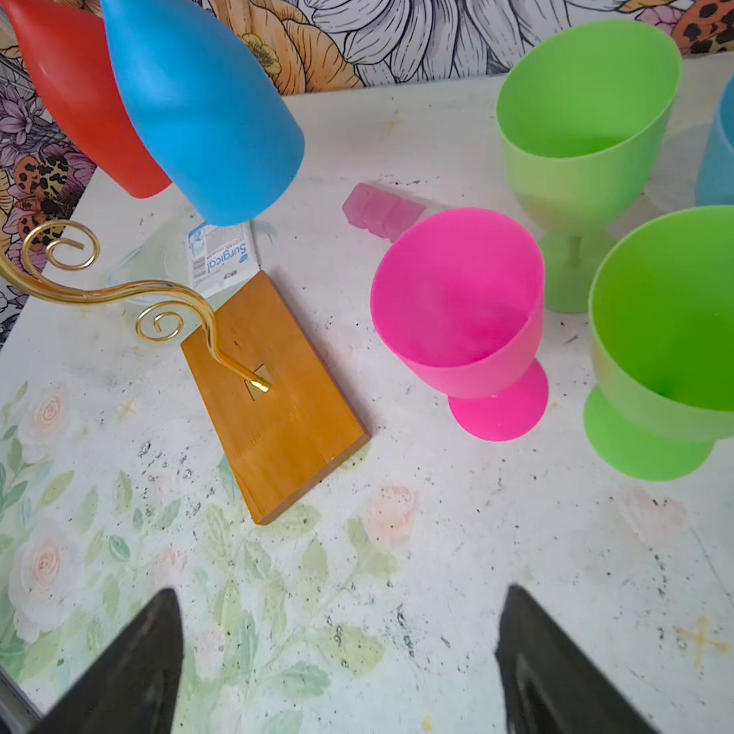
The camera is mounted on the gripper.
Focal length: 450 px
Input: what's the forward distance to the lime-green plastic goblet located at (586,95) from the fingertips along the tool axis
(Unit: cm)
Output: Roughly 23.8cm ahead of the tips.
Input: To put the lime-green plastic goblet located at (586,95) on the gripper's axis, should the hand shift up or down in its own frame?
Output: The gripper should go up.
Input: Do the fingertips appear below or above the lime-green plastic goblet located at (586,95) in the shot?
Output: In the shot, the fingertips are below the lime-green plastic goblet located at (586,95).
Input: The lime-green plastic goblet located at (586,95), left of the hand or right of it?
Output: That's right.
